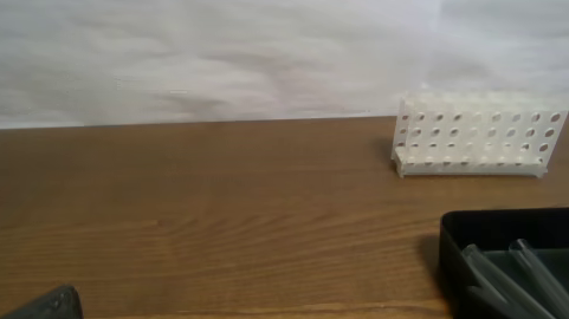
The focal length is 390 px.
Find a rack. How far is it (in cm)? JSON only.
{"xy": [477, 136], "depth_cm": 46.1}
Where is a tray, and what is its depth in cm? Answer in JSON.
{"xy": [457, 249], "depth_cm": 31.2}
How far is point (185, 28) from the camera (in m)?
0.56
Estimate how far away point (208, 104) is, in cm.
62.2
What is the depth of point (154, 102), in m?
0.62
